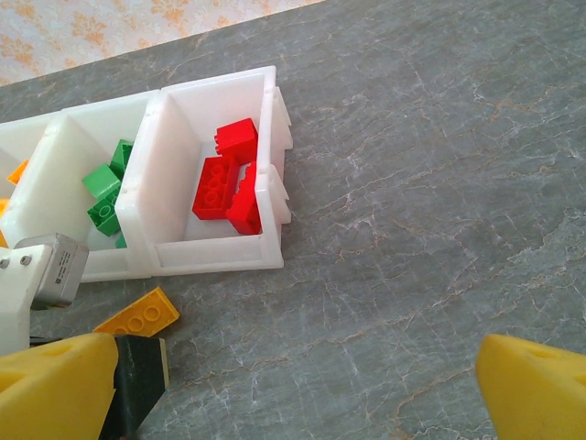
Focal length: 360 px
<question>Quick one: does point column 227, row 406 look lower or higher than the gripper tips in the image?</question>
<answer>Lower</answer>
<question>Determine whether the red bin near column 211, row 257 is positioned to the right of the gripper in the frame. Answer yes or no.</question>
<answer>No</answer>
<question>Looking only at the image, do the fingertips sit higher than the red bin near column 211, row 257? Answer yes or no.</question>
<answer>No</answer>
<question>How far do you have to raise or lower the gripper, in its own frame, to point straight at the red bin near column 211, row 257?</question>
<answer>Down: 8.3 cm</answer>
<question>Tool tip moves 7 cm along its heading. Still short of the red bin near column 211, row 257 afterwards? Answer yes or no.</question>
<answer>Yes</answer>
